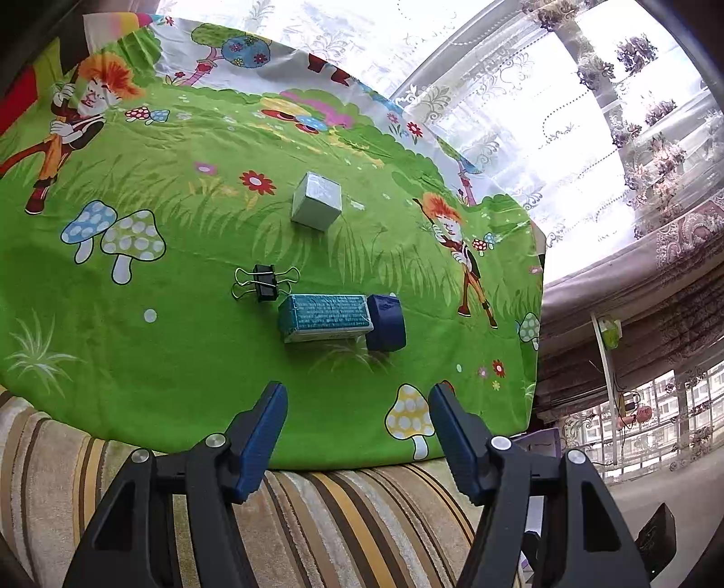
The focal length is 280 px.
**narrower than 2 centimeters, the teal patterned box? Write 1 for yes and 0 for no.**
0

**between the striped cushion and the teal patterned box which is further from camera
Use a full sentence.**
Between the striped cushion and the teal patterned box, the more distant from the lens is the teal patterned box.

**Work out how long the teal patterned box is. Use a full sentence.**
Judging from the image, the teal patterned box is about 7.2 centimeters long.

